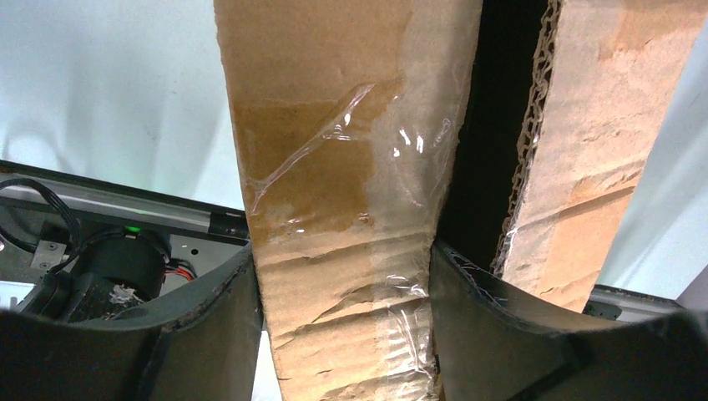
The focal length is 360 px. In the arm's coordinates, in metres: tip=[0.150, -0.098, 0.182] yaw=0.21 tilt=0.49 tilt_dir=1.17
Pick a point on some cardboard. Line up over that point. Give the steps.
Cardboard: at (615, 43)
Going straight down, the gripper lands at: (350, 243)
Offset right in the image ≈ 0.070 m
Offset up in the image ≈ 0.078 m
Image right, in the arm's axes = (cos(yaw), sin(yaw)) = (cos(0.21), sin(0.21)) = (0.978, 0.208)
Image up, in the arm's axes = (-sin(yaw), cos(yaw)) = (-0.208, 0.978)
Move = offset right × image right + offset up × image up = 0.070 × (0.978, 0.208) + 0.078 × (-0.208, 0.978) = (0.052, 0.091) m
Target = tip + move = (0.150, -0.098) + (0.052, 0.091) = (0.202, -0.007) m
Distance to move = √(0.052² + 0.091²) = 0.105 m
Lined up already (within 0.02 m)? 0.105 ≥ 0.02, so no
